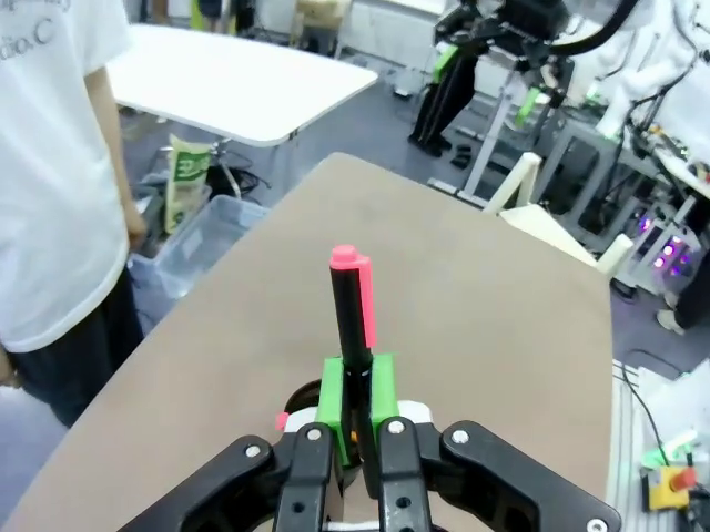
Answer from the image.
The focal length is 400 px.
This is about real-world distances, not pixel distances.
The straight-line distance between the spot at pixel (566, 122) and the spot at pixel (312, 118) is 62.2 inches.
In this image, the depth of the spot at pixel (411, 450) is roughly 4.1 inches.
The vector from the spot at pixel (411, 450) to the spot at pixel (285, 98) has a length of 38.7 inches.
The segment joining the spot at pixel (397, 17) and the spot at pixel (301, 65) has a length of 106.6 inches.
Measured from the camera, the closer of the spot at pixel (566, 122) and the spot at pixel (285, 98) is the spot at pixel (285, 98).
